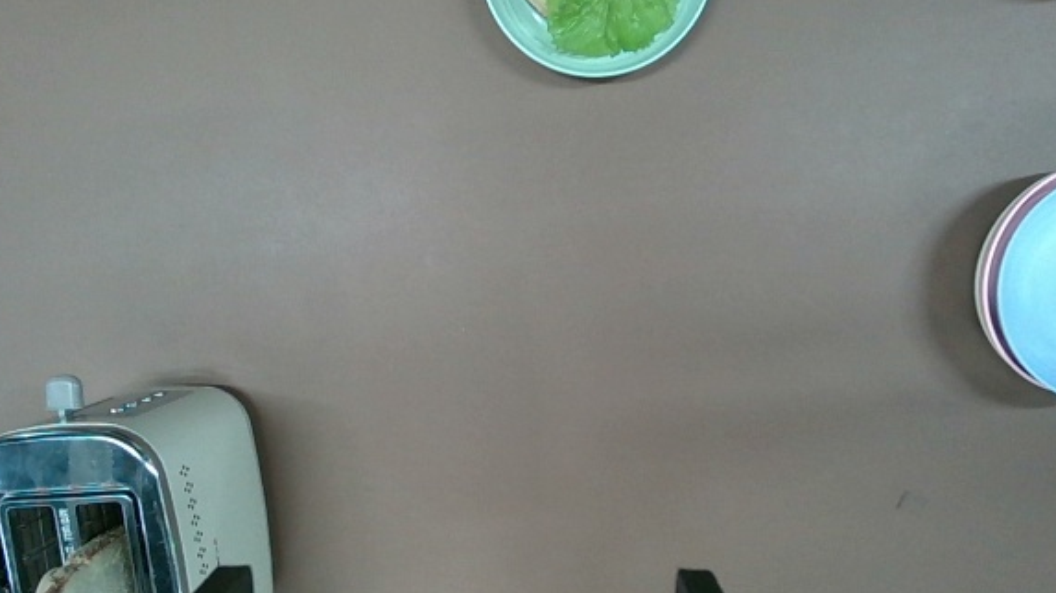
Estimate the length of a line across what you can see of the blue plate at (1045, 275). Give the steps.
Physical size ≈ 15.8 cm
Edges: (1044, 197), (1044, 385)
Size in pixels = 385 - 197 = 188 px
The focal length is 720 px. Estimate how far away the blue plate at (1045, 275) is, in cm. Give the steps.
Depth = focal length × physical size / size in pixels = 720 × 15.8 / 188 = 60.5 cm
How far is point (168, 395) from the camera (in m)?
0.625
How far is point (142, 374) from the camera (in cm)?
68.3
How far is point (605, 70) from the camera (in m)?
0.617
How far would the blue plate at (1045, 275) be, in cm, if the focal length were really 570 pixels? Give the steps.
Depth = focal length × physical size / size in pixels = 570 × 15.8 / 188 = 47.9 cm
